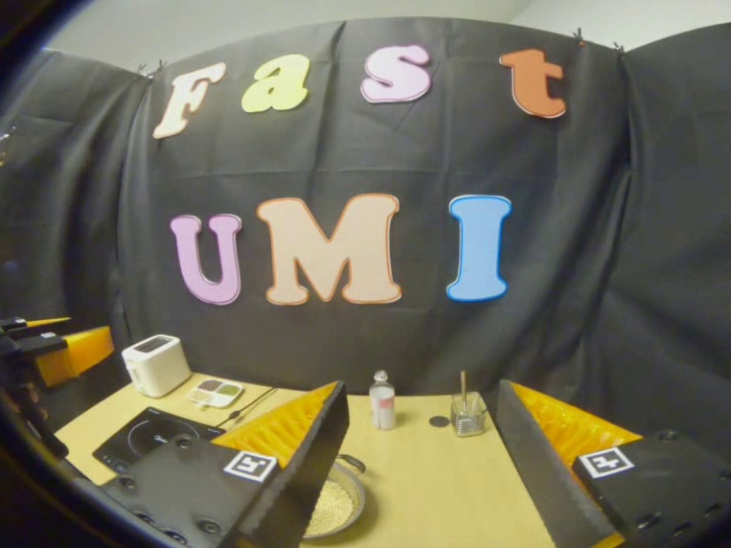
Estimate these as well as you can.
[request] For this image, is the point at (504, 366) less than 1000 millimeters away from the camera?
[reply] yes
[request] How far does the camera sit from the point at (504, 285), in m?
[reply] Close to 0.746 meters.
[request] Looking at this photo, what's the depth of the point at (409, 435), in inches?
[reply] About 25.8 inches.
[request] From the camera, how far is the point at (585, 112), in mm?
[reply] Somewhere near 598 millimeters.
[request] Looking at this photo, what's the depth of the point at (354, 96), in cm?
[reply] Approximately 67.4 centimeters.
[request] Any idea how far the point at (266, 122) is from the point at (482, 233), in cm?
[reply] Looks like 67.1 centimeters.
